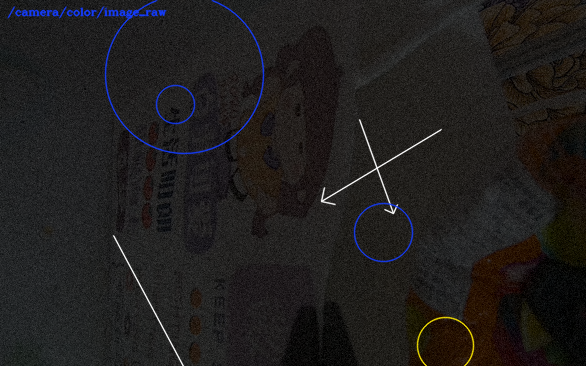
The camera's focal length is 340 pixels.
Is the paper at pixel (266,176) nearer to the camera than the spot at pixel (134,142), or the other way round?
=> the paper at pixel (266,176)
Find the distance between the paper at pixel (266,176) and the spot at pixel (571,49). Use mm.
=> approx. 752 millimeters
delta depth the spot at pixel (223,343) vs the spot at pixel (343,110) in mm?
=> approx. 44 millimeters
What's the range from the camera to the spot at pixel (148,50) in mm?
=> approx. 339 millimeters
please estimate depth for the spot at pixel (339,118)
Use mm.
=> approx. 97 millimeters
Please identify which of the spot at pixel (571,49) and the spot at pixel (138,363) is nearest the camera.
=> the spot at pixel (138,363)
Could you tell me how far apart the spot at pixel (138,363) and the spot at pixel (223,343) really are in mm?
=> approx. 107 millimeters
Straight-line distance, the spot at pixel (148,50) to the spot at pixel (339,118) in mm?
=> approx. 309 millimeters
